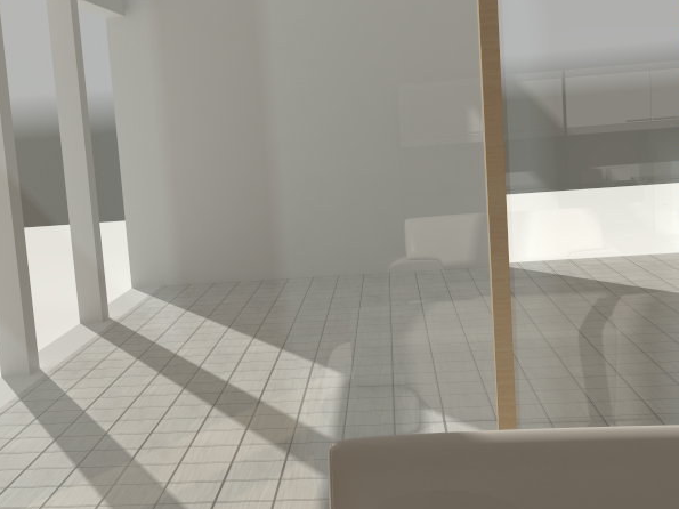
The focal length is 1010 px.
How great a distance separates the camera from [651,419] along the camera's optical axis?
2.92 m

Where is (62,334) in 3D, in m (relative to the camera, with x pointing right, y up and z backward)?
(-0.84, -0.24, -2.99)

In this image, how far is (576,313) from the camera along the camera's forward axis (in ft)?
9.49

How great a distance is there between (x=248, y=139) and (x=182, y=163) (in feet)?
0.67

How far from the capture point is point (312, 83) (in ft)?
9.39

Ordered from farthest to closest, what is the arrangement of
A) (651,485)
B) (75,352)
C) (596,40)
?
(75,352)
(596,40)
(651,485)

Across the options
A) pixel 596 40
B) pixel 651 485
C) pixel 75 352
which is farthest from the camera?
pixel 75 352

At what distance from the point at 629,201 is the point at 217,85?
1.18m

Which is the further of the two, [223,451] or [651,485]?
[223,451]

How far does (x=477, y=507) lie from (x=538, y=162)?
1.11 metres

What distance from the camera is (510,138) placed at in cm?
284

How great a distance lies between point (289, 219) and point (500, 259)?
0.60 metres

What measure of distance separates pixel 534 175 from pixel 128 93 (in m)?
1.17

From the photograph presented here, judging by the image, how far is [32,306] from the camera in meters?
2.98

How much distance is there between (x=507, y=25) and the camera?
2795 mm

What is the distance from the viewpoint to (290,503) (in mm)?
3030

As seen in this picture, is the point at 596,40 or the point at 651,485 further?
the point at 596,40

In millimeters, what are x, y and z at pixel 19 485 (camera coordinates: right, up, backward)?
(-991, -718, -3061)

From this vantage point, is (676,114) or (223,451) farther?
(223,451)

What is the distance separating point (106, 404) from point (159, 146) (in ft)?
2.61

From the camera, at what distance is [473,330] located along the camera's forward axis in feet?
9.63

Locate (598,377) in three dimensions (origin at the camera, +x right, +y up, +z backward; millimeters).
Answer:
(723, -345, -2913)

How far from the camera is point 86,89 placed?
289 cm
